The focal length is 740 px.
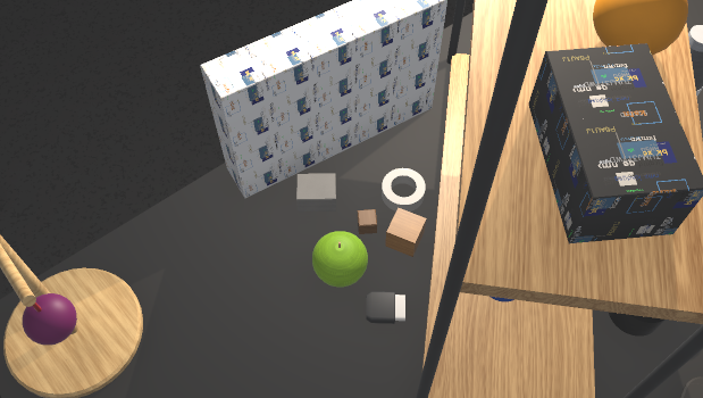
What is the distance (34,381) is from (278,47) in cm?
44.8

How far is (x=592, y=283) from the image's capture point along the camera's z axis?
1.679 feet

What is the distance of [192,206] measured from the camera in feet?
3.038

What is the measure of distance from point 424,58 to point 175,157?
122.3 centimetres

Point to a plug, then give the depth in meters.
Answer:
[385, 307], 0.843 meters

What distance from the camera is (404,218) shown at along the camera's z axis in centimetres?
87.5

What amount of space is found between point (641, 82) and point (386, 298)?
41.6 cm

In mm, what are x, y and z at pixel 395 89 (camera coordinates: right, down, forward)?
(55, -138, 920)

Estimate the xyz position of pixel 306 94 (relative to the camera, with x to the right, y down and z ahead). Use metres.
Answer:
(-0.052, -0.118, 0.831)

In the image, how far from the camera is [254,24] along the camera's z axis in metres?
2.236

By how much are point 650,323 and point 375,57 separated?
0.423 meters

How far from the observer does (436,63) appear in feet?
3.030

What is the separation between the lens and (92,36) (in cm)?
221.1

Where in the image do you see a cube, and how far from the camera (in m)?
(367, 222), 0.888 m

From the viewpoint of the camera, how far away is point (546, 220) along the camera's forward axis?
0.538 metres

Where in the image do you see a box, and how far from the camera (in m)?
(326, 82), 0.833 m

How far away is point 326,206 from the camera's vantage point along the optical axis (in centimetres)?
91.1
